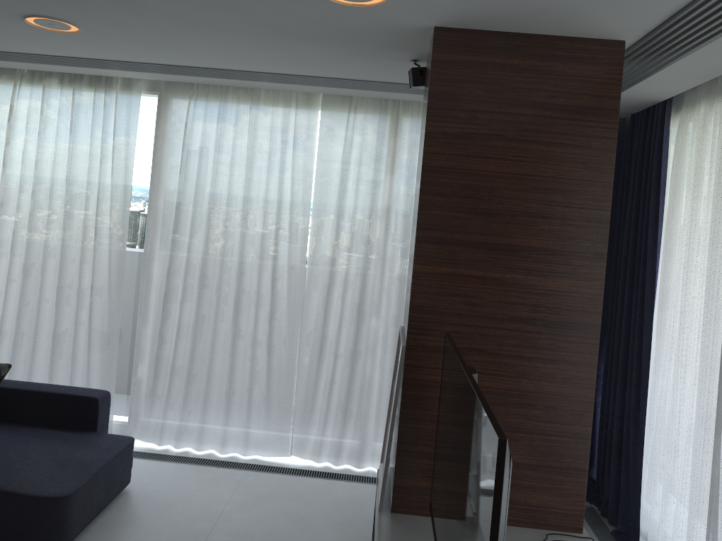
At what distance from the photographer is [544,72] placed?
2.54 metres

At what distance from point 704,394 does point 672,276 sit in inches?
28.1

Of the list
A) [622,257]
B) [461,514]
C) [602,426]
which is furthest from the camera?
[602,426]

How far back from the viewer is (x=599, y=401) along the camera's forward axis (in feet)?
14.2

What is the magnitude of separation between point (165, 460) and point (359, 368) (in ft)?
4.65

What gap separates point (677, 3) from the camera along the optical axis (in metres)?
2.08

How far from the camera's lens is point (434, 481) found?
250 centimetres

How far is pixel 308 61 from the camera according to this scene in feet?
11.0

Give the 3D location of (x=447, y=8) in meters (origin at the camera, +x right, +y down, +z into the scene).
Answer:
(0.33, -1.00, 2.32)

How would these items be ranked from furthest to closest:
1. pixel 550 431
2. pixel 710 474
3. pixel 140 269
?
pixel 140 269 → pixel 710 474 → pixel 550 431

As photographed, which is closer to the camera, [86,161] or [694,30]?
[694,30]

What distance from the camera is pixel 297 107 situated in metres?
4.23

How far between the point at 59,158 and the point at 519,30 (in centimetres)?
341

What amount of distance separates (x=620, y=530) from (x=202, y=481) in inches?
99.2

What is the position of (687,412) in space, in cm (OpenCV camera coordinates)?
(167, 72, 328)

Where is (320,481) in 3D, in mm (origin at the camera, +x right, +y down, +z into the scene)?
(-263, 1360, 4178)

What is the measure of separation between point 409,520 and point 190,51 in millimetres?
2592

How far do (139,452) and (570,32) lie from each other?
3.75 metres

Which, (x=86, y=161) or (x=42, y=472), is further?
(x=86, y=161)

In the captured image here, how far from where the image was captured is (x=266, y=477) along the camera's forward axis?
164 inches

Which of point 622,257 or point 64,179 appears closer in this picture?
point 622,257

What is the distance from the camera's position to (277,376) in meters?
4.42

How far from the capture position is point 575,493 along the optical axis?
2.67 m
